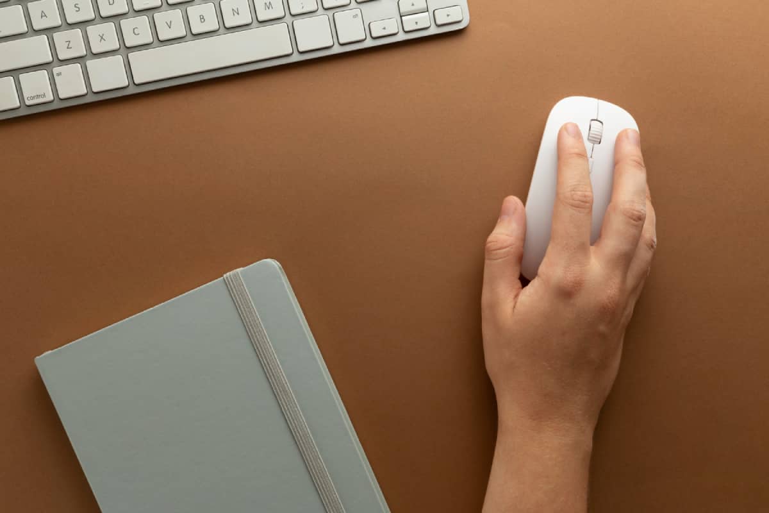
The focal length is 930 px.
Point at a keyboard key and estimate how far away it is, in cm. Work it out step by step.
Position in the image: (210, 54)
Opposite edges: (131, 69), (289, 38)
Span in the image = √((289 - 131)² + (69 - 38)²) = 161 px
Actual span ≈ 9.1 cm
Distance = focal length × actual span / span in the image = 930 × 9.1 / 161 = 52.6 cm
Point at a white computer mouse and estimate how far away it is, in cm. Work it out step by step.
Position in the image: (545, 168)
Opposite edges: (523, 274), (602, 100)
Span in the image = √((602 - 523)² + (274 - 100)²) = 191 px
Actual span ≈ 10.9 cm
Distance = focal length × actual span / span in the image = 930 × 10.9 / 191 = 53.1 cm
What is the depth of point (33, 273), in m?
0.540
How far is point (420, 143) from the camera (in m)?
0.543
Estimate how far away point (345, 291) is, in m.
0.547
